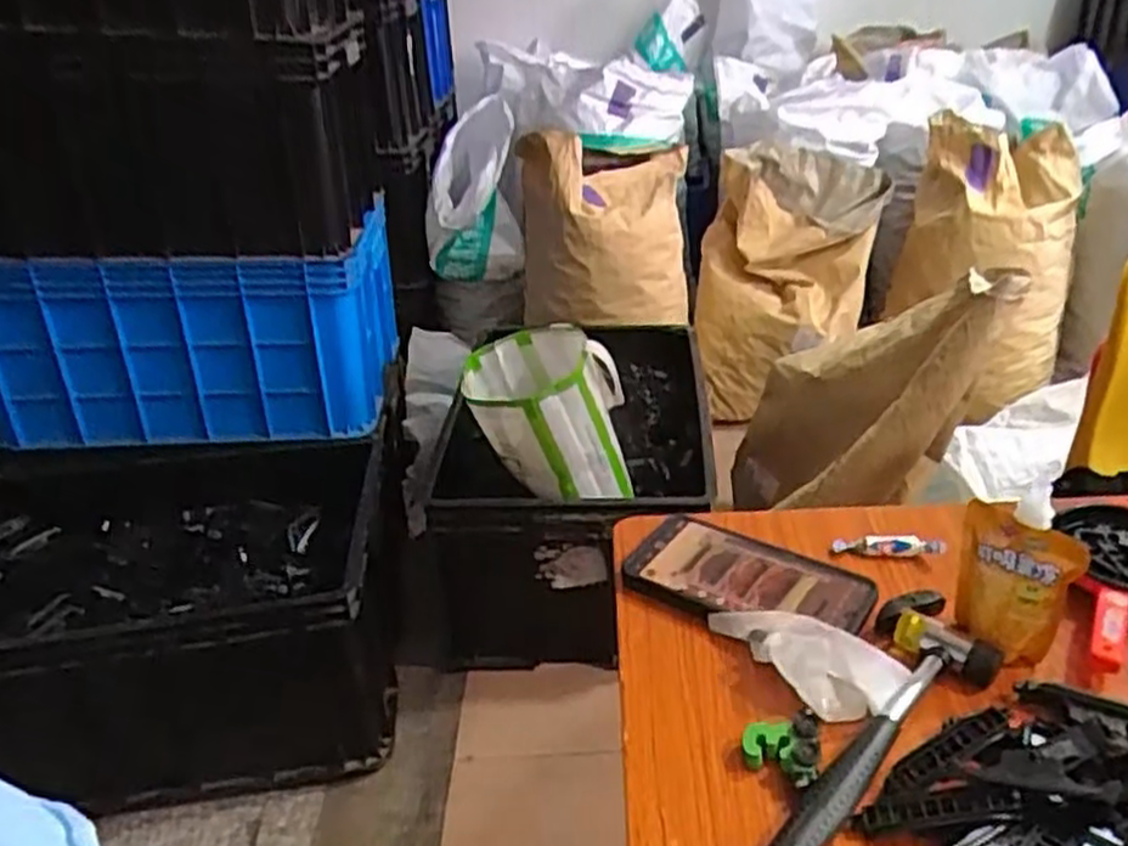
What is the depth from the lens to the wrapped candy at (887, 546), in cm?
63.8
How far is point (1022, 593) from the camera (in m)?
0.517
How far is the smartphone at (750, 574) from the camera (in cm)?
60.3
